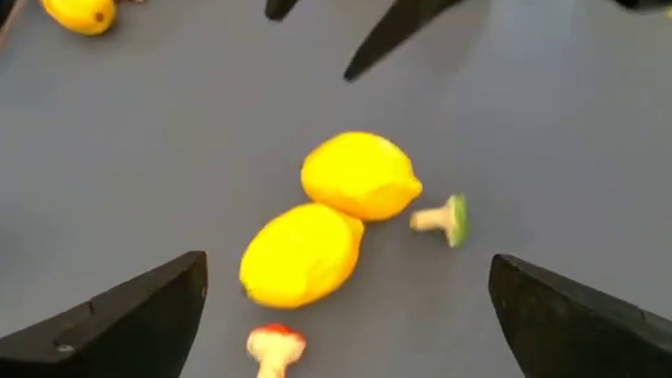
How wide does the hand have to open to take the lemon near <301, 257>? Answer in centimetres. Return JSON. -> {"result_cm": 5.4}
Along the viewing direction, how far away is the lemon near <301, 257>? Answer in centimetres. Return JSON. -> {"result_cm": 21.0}
